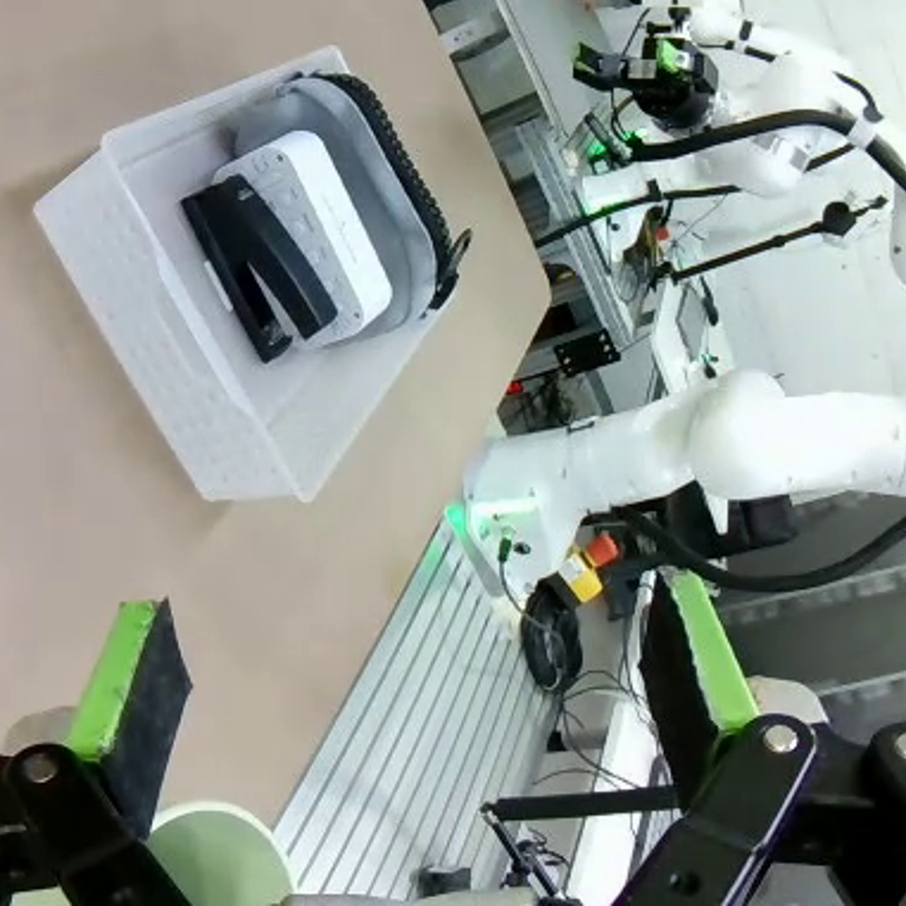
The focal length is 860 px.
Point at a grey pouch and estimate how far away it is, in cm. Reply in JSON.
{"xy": [334, 108], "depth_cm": 54.8}
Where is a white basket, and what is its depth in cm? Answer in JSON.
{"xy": [255, 429], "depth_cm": 42.9}
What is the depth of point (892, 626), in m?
2.980
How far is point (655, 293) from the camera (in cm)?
234.1
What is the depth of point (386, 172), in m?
0.565
